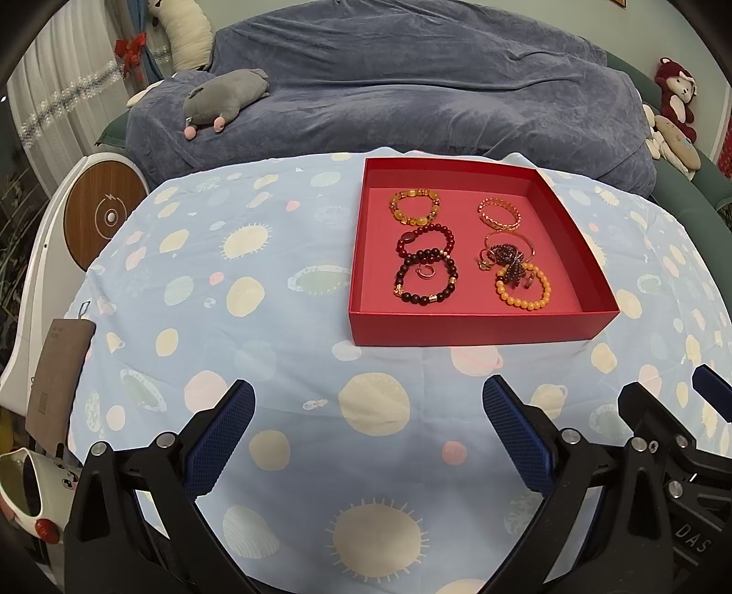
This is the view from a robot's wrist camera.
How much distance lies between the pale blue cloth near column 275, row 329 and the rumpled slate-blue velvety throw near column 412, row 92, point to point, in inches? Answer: My estimate is 38.9 inches.
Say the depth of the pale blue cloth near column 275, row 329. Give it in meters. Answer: Its depth is about 0.244 meters.
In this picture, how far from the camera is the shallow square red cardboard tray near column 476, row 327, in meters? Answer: The shallow square red cardboard tray near column 476, row 327 sits about 0.197 meters away.
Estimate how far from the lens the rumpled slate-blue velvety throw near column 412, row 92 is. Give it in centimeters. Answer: I'd say 81.1 centimeters.
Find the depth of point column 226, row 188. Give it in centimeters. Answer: That's 40.9 centimeters.
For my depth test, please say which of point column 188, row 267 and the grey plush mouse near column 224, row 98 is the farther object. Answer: The grey plush mouse near column 224, row 98 sits farther back.
